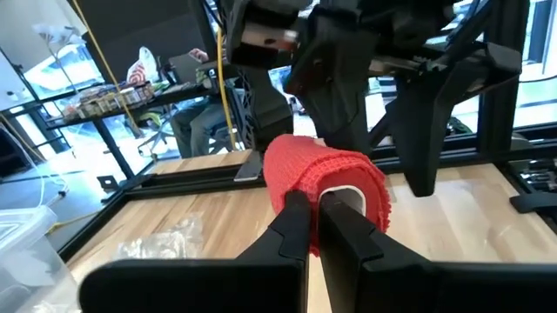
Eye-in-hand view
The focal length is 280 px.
lens-to-point at <48, 15> distance	327.4 centimeters.
straight-line distance the point at <305, 22> to the point at <48, 15>	446.2 centimeters.
distance from the point at <337, 229> to the point at <152, 163>	342.1 centimeters.
far object the point at <107, 182> vs the point at <305, 22>	The point at <107, 182>.
farther of the point at <526, 141> and the point at <337, 229>	The point at <526, 141>.
the point at <152, 163> z-depth	316.5 centimeters.
